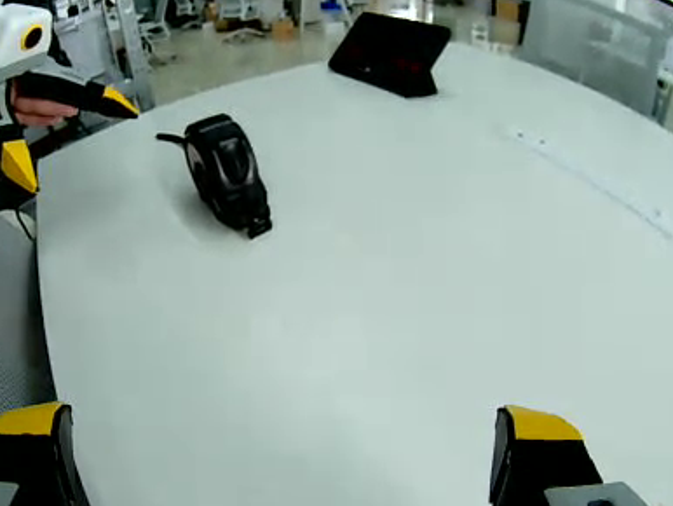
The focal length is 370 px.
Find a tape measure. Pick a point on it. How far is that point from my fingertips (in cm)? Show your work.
Where the fingertips would meet: at (295, 395), depth: about 12.5 cm
Tape measure: at (231, 173), depth: about 29.7 cm
Ahead = object depth - fingertip depth = 29.7 - 12.5 = 17.2 cm
Right of the fingertips: about -4.7 cm
Down from the fingertips: about -10.5 cm
Distance = sqrt(ahead^2 + right^2 + down^2) = sqrt(17.2^2 + (-4.7)^2 + (-10.5)^2) = 20.7 cm
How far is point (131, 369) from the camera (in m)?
0.217
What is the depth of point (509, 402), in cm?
17.4
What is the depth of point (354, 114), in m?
0.483
